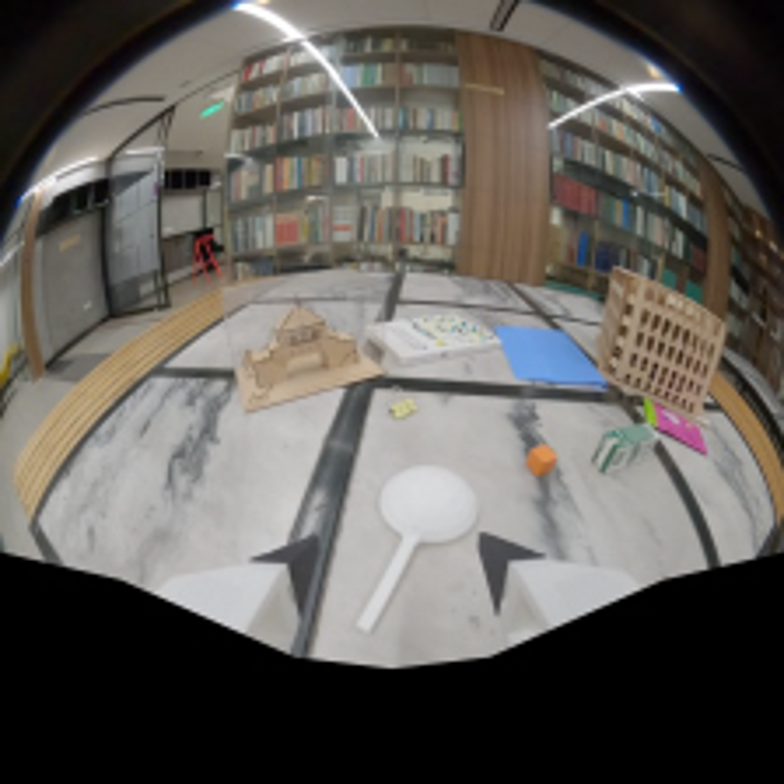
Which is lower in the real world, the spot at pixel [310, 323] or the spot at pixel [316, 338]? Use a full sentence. Of the spot at pixel [310, 323] and the spot at pixel [316, 338], the spot at pixel [316, 338] is lower.
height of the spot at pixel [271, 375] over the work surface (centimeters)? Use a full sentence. Relative to the work surface, the height of the spot at pixel [271, 375] is 2.1 cm.
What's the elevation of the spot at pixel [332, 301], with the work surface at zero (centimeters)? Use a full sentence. Measured up from the work surface, the spot at pixel [332, 301] is at 13.3 cm.
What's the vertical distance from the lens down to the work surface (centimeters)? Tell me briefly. The lens's height over the work surface is 29.2 cm.
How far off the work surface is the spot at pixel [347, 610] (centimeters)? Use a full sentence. The spot at pixel [347, 610] is 0.0 cm above the work surface.
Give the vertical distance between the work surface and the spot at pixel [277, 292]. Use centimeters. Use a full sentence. Relative to the work surface, the height of the spot at pixel [277, 292] is 16.9 cm.
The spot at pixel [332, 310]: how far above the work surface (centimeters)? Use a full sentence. Measured up from the work surface, the spot at pixel [332, 310] is at 11.3 cm.
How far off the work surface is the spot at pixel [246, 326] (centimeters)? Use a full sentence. Relative to the work surface, the height of the spot at pixel [246, 326] is 12.0 cm.
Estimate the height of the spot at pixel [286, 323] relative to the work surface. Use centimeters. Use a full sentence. Measured up from the work surface, the spot at pixel [286, 323] is at 11.7 cm.
